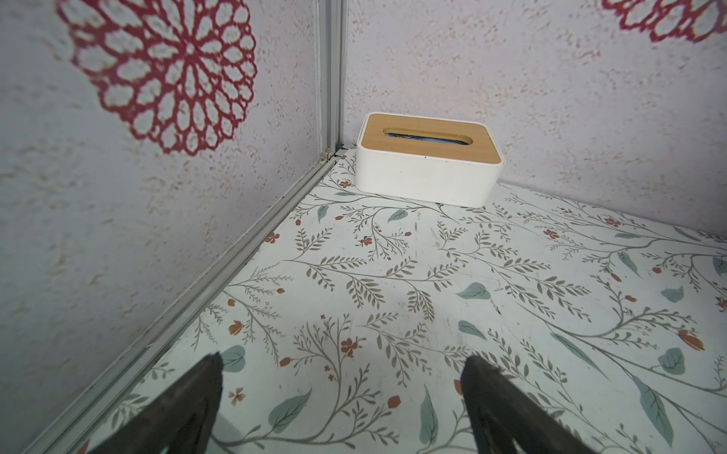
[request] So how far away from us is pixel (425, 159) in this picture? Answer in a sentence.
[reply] Along the camera's viewing axis, pixel (425, 159) is 29.6 centimetres out.
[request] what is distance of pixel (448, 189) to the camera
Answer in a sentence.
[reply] Pixel (448, 189) sits 31.5 centimetres from the camera.
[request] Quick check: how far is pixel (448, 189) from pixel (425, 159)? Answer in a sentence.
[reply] Pixel (448, 189) and pixel (425, 159) are 4.9 centimetres apart.
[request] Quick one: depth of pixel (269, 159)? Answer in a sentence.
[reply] Relative to the camera, pixel (269, 159) sits at a depth of 35.0 centimetres.
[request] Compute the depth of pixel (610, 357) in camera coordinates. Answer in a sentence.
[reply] Pixel (610, 357) lies at roughly 19.9 centimetres from the camera.
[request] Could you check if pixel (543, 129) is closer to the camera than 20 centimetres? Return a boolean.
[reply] false
